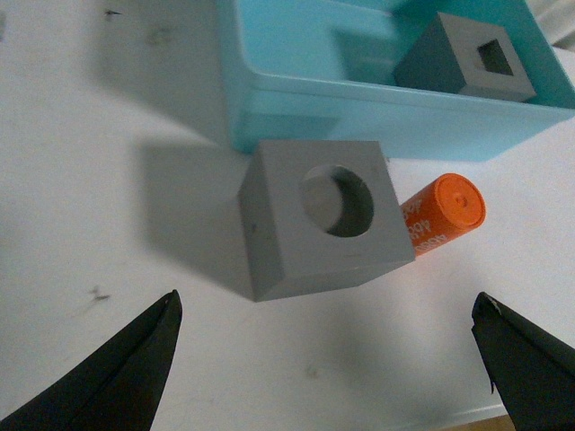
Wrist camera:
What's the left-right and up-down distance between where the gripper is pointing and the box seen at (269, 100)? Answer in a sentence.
Adjust 0.8 inches left and 0.8 inches up.
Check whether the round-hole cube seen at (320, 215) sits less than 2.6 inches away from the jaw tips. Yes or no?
no
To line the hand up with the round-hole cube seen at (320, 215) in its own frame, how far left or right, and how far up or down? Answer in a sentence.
Go 0.5 inches right and 1.6 inches down.
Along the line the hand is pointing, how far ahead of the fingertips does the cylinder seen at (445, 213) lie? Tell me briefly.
Roughly 5.3 inches.
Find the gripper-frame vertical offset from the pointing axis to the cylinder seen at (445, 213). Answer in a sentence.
Move the gripper 1.9 inches down.
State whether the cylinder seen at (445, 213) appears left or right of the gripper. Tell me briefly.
Right, I think.
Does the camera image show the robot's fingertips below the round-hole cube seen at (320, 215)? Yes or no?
Yes.
